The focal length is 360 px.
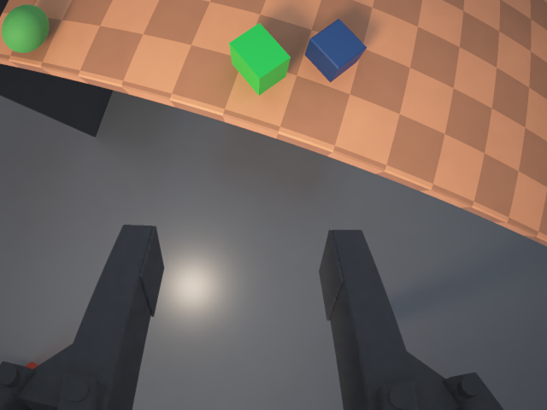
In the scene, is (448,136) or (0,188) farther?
(0,188)

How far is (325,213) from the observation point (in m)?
1.30

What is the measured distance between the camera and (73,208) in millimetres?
1243

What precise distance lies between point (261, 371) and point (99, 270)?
737 mm

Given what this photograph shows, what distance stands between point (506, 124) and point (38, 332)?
1662mm

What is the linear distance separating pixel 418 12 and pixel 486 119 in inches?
5.65

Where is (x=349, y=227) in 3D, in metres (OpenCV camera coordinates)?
(0.279, 0.083, 1.302)

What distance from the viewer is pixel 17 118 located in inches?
48.35

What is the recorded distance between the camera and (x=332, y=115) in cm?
34.2

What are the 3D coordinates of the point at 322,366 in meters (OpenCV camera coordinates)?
(0.200, 0.627, 1.294)

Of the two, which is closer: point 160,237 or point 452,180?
point 452,180

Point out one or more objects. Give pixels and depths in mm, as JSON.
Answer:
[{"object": "block", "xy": [259, 58], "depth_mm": 290}, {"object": "ball", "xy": [25, 28], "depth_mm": 277}]

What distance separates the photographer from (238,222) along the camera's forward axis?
128.0 centimetres

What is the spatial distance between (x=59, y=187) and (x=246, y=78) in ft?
4.02

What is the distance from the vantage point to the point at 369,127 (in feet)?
1.13

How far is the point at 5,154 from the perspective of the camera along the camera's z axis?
1.22 meters

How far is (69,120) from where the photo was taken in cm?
102.2
